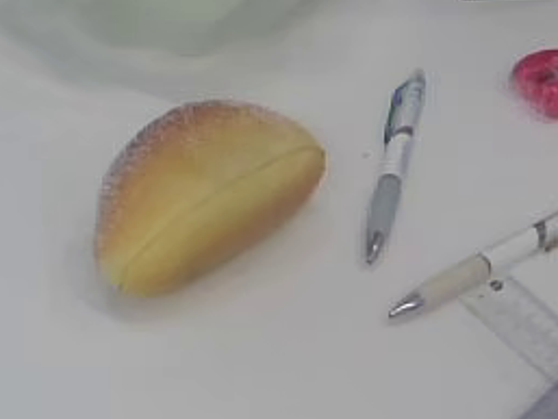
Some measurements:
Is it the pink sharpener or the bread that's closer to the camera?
The bread.
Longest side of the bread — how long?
10 centimeters.
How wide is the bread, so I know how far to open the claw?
7 centimeters.
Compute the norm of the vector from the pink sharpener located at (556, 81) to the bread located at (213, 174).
22 centimeters.
